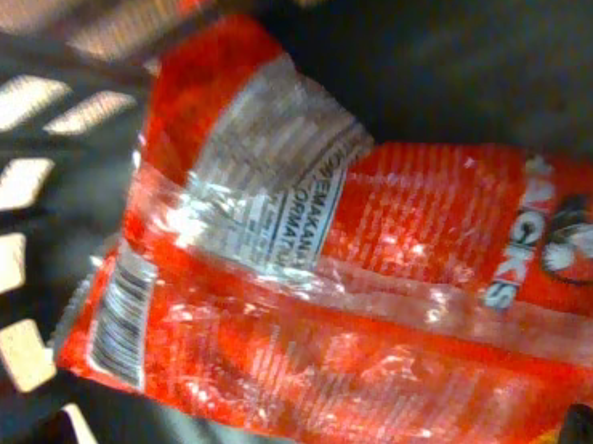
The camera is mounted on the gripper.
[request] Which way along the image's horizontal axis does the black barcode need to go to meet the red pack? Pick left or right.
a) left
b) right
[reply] b
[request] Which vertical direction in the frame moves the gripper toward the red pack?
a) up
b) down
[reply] a
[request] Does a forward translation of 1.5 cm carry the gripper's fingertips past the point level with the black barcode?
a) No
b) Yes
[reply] a
